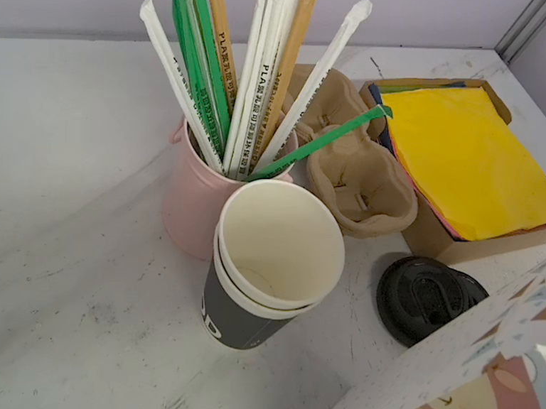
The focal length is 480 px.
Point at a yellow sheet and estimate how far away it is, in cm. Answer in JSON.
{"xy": [459, 151], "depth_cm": 55.4}
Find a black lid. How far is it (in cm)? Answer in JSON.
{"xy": [426, 293], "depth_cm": 45.1}
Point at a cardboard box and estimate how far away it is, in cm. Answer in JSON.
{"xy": [426, 233], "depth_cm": 48.9}
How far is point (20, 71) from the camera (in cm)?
49.8
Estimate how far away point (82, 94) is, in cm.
50.5
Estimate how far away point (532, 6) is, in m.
0.81
